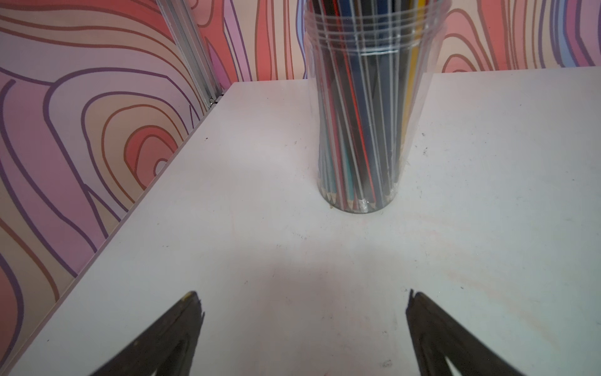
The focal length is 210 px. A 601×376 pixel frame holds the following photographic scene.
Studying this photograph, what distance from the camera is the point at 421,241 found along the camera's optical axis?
0.177m

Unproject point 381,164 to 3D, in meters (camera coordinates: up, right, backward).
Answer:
(0.015, 0.062, -0.161)

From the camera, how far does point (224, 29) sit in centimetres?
38.6

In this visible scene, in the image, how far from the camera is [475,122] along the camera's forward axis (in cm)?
26.8

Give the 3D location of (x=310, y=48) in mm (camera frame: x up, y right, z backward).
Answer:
(77, 6, -127)

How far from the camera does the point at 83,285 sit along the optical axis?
192 mm

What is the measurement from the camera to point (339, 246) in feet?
0.595

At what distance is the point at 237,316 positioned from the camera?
0.156m

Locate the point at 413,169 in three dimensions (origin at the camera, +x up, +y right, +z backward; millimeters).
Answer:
(16, 123, -229)

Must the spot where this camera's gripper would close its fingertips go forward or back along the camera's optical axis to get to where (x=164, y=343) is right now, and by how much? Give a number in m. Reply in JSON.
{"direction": "back", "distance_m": 0.025}

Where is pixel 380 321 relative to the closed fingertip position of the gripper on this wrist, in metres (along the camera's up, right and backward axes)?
(-0.037, 0.055, -0.048)

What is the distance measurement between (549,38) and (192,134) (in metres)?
0.568

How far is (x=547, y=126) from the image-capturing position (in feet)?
0.807

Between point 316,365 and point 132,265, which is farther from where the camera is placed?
point 132,265

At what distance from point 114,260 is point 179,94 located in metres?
0.293

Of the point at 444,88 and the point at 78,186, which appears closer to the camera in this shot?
the point at 78,186

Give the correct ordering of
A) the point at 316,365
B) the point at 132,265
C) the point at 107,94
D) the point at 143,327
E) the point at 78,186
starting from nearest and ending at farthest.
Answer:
the point at 316,365 < the point at 143,327 < the point at 132,265 < the point at 78,186 < the point at 107,94

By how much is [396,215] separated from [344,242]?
0.056 metres

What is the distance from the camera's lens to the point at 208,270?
183mm

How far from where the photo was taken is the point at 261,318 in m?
0.153

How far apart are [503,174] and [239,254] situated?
268 millimetres

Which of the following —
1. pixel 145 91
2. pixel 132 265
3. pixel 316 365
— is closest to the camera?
pixel 316 365

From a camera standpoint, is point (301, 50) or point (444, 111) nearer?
point (444, 111)

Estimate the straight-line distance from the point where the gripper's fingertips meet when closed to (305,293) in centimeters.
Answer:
7.0

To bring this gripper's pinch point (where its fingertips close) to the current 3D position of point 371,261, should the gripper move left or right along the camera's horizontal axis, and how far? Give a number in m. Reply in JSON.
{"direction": "right", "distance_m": 0.057}

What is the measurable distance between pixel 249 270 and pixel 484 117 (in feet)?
1.083

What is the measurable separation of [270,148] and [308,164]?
0.209 ft
